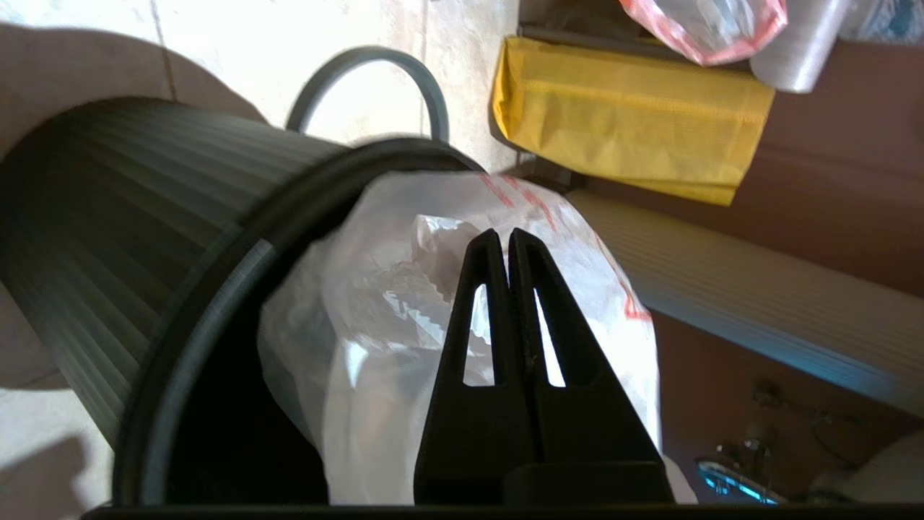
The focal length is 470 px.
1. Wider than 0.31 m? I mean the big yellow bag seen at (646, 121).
No
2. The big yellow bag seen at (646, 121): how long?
0.366 m
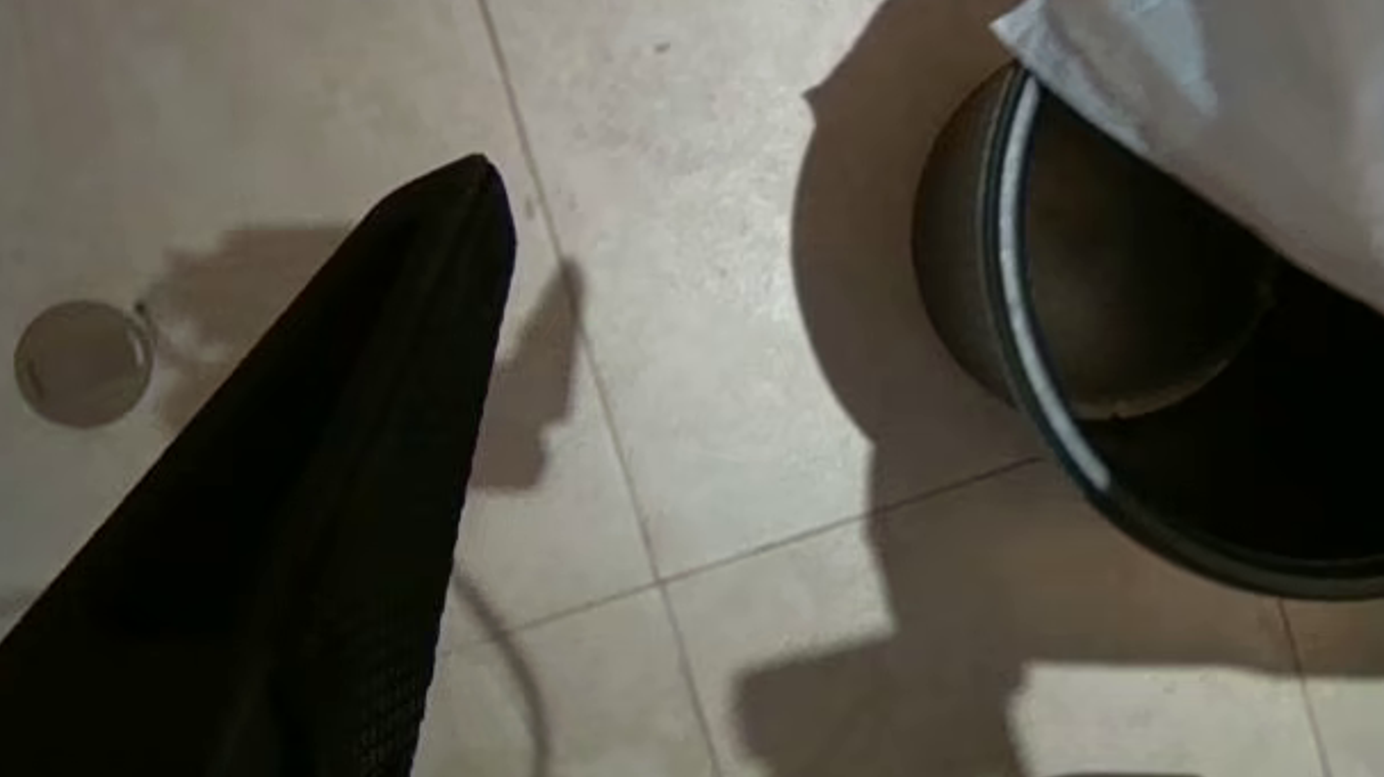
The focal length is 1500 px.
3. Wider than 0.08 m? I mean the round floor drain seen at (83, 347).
No
